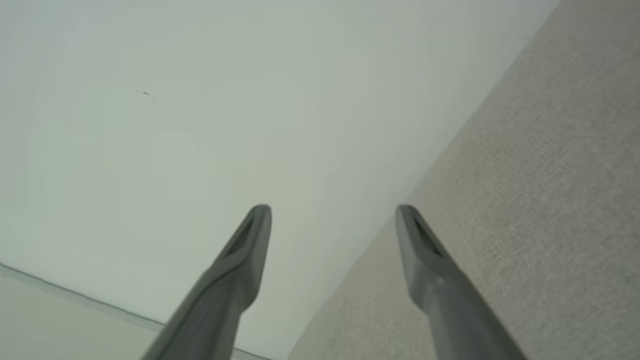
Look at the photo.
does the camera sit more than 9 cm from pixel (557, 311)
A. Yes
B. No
A
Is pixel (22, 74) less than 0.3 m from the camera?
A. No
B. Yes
A
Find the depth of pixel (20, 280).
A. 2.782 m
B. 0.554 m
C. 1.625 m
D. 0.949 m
D
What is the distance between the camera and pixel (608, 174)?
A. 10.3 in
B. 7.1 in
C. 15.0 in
B
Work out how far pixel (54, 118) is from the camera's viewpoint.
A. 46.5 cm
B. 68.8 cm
B
